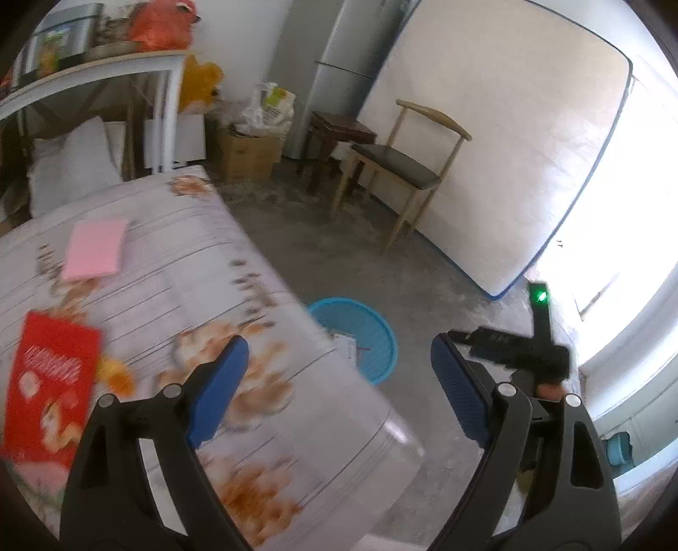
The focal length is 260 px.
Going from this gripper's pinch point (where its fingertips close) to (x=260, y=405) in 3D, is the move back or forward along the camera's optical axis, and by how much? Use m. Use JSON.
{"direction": "forward", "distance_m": 0.070}

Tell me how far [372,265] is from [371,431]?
999 mm

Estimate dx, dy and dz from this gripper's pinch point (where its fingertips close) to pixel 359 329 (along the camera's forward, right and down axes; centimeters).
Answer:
(58.9, 5.2, 13.3)

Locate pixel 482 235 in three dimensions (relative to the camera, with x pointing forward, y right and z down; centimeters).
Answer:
(127.9, 78.0, -19.2)

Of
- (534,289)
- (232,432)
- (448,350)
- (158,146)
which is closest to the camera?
(448,350)

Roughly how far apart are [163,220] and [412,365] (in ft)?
2.813

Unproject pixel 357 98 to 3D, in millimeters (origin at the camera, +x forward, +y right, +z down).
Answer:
(1604, 126, -1249)

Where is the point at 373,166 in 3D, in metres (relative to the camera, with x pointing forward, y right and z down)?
(1.090, 0.148, -0.460)

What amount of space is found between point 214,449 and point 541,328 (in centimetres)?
35.0

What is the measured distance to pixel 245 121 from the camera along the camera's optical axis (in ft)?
3.866

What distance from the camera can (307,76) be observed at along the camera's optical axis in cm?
133.9

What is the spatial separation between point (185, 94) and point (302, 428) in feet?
5.518

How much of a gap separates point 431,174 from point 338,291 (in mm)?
734

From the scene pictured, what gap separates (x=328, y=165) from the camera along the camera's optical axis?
1.687m

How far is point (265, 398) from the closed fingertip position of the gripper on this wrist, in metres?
0.130

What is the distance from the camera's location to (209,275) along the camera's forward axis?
0.916 ft

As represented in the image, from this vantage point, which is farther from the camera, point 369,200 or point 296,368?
point 369,200

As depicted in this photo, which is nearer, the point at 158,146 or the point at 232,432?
the point at 232,432

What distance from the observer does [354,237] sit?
4.259 ft

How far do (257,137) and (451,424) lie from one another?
1567 millimetres

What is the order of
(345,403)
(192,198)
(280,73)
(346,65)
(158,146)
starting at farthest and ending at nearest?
(280,73) → (346,65) → (158,146) → (192,198) → (345,403)

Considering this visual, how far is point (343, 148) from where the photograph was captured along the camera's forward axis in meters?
1.297

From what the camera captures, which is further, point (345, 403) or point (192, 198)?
point (192, 198)

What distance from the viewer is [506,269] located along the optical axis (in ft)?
4.058

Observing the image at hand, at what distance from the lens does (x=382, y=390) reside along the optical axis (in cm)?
75.5

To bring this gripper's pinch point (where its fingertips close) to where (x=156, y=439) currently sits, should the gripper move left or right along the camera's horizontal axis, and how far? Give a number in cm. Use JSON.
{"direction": "left", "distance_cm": 4.9}

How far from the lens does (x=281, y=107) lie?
4.614 ft
